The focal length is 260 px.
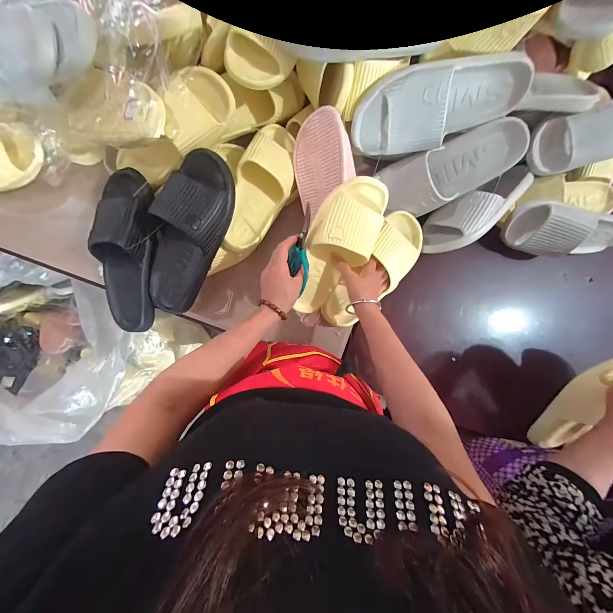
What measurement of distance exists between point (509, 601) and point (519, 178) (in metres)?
0.636

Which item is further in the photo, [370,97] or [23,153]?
[23,153]

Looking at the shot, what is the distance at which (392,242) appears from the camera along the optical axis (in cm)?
48.1

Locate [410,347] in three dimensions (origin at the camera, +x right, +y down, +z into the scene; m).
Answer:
(0.221, 0.088, 0.559)

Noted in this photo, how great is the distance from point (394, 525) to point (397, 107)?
0.513 meters

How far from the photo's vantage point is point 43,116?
16.53 inches

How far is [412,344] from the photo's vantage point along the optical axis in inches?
21.99

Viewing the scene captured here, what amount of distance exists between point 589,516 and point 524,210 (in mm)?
473

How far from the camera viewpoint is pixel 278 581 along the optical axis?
12.9 cm

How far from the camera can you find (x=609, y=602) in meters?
0.249

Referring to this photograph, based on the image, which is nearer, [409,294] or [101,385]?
[409,294]

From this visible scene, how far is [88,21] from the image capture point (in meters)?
0.347

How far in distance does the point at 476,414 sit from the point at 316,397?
457 mm

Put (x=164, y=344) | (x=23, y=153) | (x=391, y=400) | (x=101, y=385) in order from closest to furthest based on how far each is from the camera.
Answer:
(x=391, y=400) < (x=23, y=153) < (x=101, y=385) < (x=164, y=344)

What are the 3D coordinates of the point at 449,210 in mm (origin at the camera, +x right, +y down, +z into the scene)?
(278, -186, 509)

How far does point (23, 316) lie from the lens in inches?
36.94

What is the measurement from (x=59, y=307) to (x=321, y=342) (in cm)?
94.6

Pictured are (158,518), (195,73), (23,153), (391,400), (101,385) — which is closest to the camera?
(158,518)

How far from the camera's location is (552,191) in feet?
1.686

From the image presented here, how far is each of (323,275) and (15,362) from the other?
3.677 feet

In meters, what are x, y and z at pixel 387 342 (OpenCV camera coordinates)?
(0.121, 0.054, 0.391)

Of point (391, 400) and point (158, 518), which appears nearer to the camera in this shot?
point (158, 518)

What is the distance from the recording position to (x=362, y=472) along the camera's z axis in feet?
0.576
